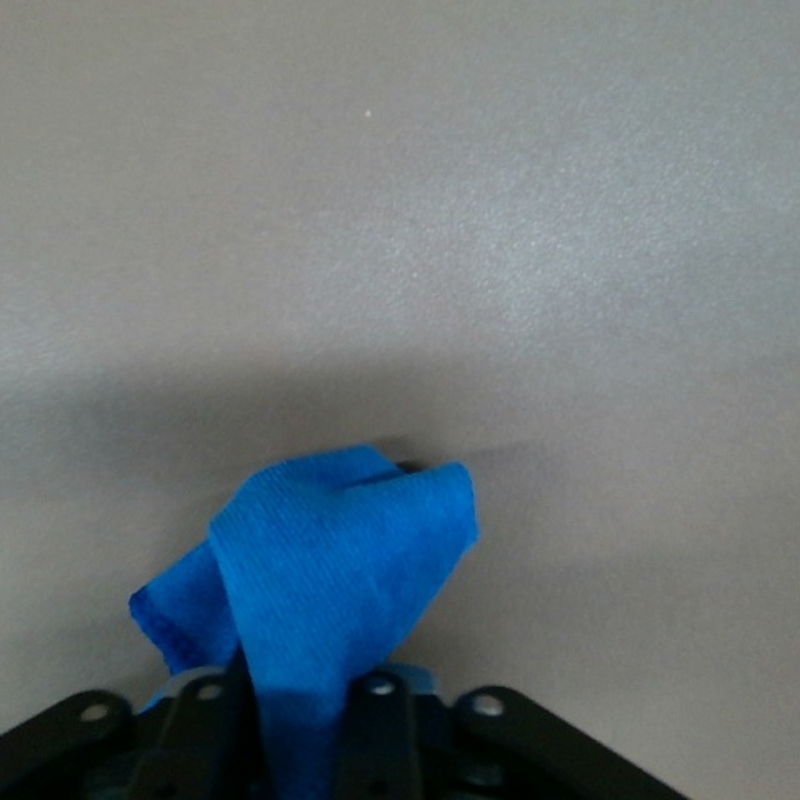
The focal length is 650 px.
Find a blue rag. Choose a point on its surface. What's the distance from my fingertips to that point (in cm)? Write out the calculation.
Where the fingertips would meet: at (311, 637), depth ≈ 16.4 cm
Blue rag: at (334, 549), depth ≈ 12.1 cm
Ahead = object depth − fingertip depth = 12.1 − 16.4 = -4.3 cm
Right of the fingertips ≈ 0.7 cm
Down from the fingertips ≈ -3.2 cm
Distance = √(ahead² + right² + down²) = √((-4.3)² + 0.7² + (-3.2)²) = 5.4 cm
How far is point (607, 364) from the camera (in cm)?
14.4
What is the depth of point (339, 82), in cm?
14.0
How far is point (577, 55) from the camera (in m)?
0.137
